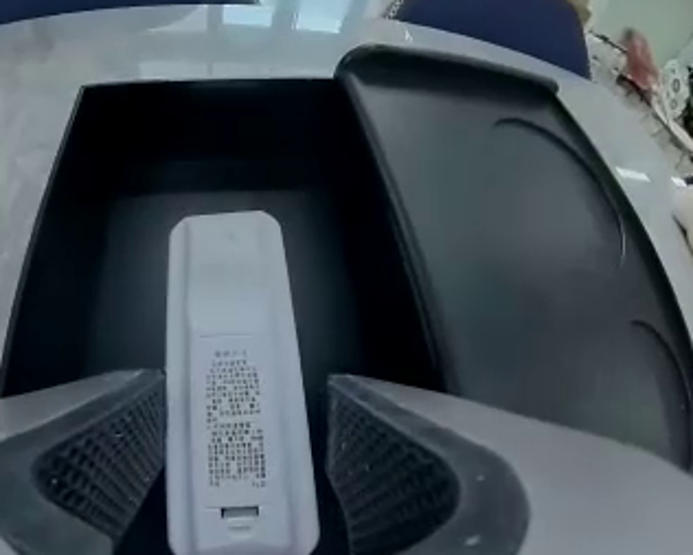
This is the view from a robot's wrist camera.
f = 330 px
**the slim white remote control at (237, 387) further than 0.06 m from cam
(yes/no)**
Yes

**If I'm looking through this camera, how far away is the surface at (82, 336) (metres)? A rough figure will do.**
0.11 m

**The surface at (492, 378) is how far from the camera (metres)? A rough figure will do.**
0.10 m

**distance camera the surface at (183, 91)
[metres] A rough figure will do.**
0.12 m

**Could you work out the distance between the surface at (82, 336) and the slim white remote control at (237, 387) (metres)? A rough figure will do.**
0.07 m

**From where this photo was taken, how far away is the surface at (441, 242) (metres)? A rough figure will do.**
0.11 m

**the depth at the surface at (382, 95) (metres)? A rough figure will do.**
0.13 m

